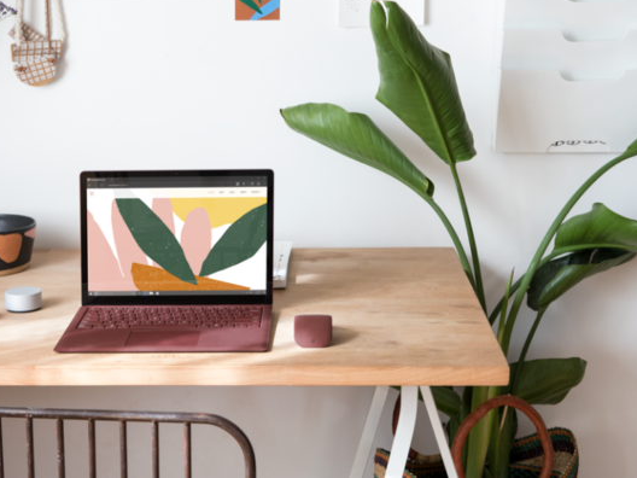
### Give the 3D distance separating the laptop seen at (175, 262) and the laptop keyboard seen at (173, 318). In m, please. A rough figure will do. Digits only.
0.1

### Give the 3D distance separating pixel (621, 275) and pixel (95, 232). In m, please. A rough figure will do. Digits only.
0.9

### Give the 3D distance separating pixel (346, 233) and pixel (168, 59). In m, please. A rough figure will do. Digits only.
0.5

